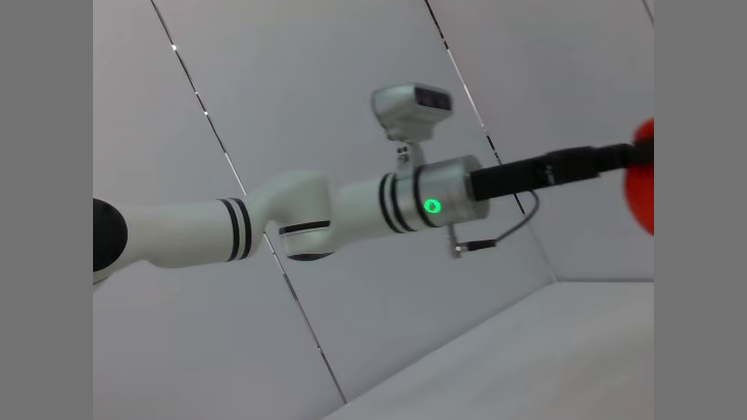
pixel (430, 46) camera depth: 102.2 cm
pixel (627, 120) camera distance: 75.0 cm
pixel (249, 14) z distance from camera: 94.1 cm
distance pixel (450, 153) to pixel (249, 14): 38.1 cm
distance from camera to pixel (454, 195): 53.4 cm
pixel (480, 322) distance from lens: 102.2 cm
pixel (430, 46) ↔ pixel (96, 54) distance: 50.6 cm
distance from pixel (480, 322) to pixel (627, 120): 42.2 cm
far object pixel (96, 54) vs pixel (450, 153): pixel (450, 153)
